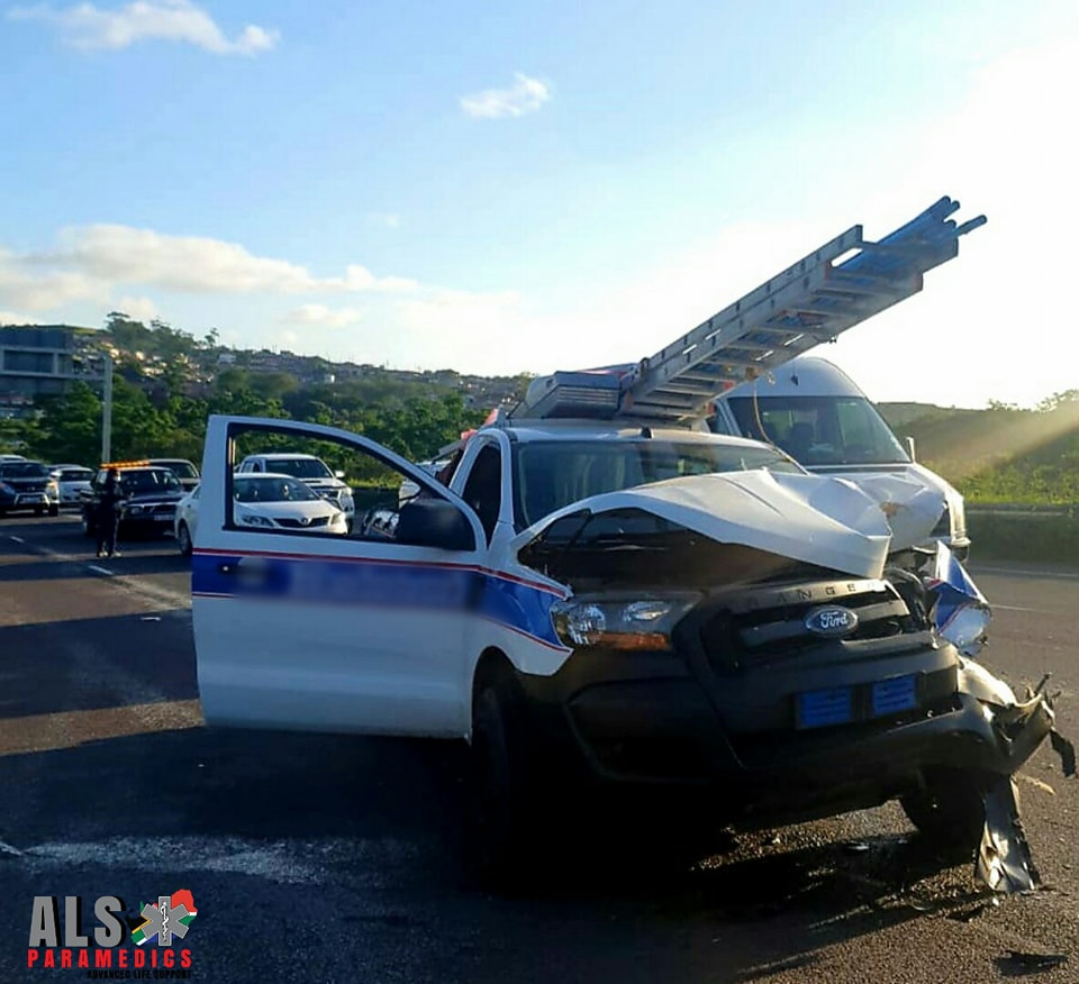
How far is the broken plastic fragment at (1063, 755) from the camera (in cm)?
528.1
